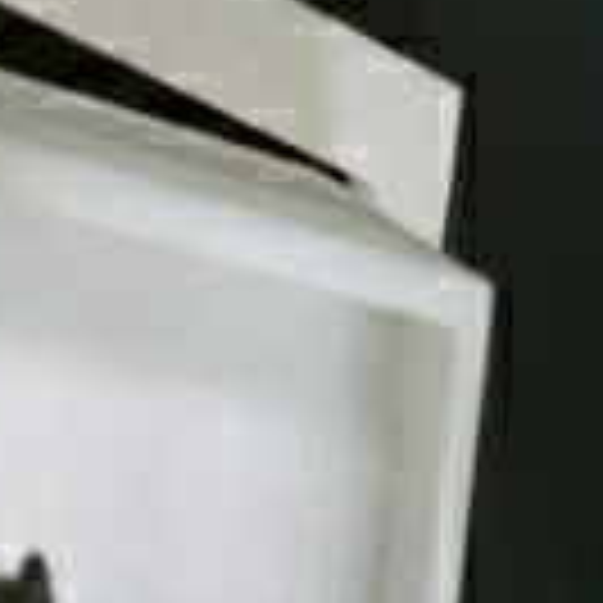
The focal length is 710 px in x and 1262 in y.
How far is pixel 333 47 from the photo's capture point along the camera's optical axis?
6.99 inches

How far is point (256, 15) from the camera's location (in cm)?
17.3

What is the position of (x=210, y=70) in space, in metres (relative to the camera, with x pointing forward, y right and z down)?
(0.173, -0.022, -0.032)

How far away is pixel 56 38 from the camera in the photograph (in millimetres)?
187

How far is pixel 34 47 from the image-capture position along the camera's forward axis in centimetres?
18.7

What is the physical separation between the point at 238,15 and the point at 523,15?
0.093m

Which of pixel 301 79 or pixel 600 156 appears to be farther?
pixel 600 156

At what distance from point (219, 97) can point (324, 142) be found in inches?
1.06

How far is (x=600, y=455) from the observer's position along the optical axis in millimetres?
234

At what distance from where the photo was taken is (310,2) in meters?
0.202

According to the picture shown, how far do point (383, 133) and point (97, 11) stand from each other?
0.236 feet

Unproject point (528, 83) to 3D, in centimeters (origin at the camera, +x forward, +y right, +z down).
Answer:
(21.7, 6.9, -3.7)

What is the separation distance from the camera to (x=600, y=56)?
0.724 ft

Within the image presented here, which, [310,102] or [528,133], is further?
[528,133]

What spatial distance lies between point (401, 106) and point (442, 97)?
0.011 m

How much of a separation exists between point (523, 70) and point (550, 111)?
0.012 m

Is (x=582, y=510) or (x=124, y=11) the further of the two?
(x=582, y=510)

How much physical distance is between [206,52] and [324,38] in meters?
0.029

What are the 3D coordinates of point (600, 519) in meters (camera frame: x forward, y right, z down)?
(0.236, 0.097, 0.040)

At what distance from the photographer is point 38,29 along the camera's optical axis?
186 mm

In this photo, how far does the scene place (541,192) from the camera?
0.726 feet
